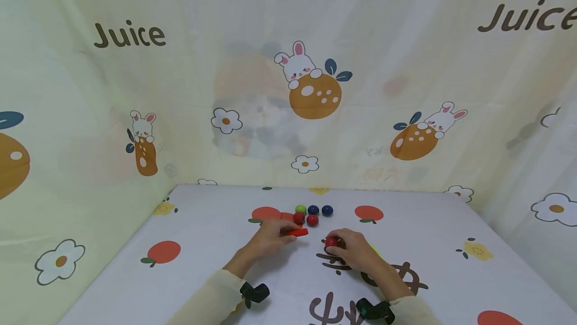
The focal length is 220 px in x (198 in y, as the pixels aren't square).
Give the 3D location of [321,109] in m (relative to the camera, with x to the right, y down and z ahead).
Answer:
(0.113, -0.157, 0.591)

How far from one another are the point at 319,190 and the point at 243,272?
17.25 inches

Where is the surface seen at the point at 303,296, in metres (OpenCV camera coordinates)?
(0.051, 0.312, 0.467)

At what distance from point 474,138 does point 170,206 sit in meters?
0.960

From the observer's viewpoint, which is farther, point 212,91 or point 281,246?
point 212,91

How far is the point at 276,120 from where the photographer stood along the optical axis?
24.89 inches

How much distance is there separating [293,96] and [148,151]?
1.531 ft

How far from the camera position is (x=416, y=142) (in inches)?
26.03

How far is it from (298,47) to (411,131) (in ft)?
1.346

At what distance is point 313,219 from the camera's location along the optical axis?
63.2 cm

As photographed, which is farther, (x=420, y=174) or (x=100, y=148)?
(x=420, y=174)

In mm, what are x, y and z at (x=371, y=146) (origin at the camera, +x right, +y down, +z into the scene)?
(279, -54, 672)

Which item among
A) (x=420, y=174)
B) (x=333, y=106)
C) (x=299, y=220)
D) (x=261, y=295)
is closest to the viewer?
(x=261, y=295)

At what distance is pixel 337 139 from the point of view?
2.159 feet

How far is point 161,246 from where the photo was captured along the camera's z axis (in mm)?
591

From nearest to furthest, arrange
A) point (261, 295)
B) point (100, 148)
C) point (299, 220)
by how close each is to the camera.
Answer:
1. point (261, 295)
2. point (100, 148)
3. point (299, 220)

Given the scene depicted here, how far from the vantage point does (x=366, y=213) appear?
678mm

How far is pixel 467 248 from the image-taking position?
0.568 m

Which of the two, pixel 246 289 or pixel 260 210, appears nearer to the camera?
pixel 246 289

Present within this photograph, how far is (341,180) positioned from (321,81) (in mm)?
384

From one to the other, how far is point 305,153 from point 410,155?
1.062 ft

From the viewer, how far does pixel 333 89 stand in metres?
0.551

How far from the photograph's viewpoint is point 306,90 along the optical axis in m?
0.558
